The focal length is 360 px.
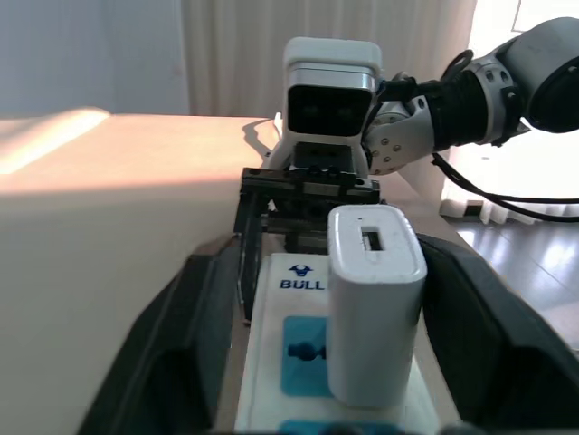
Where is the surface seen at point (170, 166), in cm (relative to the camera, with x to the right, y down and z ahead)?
(-13.1, -5.9, 38.6)

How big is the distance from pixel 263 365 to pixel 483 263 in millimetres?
67

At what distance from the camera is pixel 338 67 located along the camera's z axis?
0.17 meters

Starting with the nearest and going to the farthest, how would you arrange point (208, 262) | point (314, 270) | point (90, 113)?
point (208, 262)
point (314, 270)
point (90, 113)

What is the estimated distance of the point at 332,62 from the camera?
167 mm

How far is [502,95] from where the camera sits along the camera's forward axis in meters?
0.25

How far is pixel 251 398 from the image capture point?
9.7cm

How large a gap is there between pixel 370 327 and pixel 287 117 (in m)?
0.13

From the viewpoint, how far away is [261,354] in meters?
0.11

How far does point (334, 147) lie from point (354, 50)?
0.05 meters

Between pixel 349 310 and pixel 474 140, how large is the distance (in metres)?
0.24

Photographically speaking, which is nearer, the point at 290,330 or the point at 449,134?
the point at 290,330

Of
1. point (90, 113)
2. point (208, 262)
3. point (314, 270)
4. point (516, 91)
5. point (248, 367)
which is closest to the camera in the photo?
point (208, 262)

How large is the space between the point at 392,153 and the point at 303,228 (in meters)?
0.12

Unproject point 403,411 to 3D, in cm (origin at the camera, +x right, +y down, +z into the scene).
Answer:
(2.9, 5.0, 9.2)

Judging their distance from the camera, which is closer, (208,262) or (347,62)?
(208,262)

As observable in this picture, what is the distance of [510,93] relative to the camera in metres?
0.24

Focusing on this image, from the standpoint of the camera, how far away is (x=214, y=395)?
7.5cm

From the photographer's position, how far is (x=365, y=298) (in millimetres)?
80

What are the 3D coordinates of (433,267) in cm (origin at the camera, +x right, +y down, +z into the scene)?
(3.5, 1.2, 8.7)

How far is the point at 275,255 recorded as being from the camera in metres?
0.17

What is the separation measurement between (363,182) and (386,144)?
82 mm
